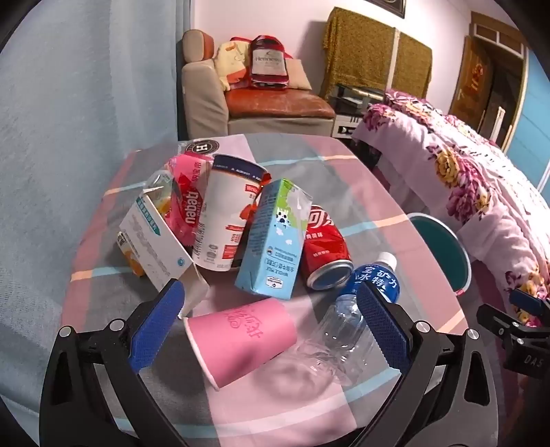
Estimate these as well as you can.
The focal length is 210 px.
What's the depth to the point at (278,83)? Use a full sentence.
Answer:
The point at (278,83) has a depth from the camera of 1.173 meters.
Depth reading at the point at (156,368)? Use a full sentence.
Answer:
Along the camera's viewing axis, the point at (156,368) is 0.159 meters out.
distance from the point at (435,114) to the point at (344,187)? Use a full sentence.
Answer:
In the real scene, the point at (435,114) and the point at (344,187) are separated by 0.870 meters, point to point.
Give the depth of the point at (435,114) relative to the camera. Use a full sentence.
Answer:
The point at (435,114) has a depth from the camera of 0.687 meters.
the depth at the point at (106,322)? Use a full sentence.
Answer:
Along the camera's viewing axis, the point at (106,322) is 0.180 meters out.
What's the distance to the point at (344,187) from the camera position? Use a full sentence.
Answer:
Measured from the camera, the point at (344,187) is 0.382 meters away.
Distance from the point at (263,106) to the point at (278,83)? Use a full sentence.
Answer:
The 3D distance between the point at (278,83) and the point at (263,106) comes to 0.327 meters.
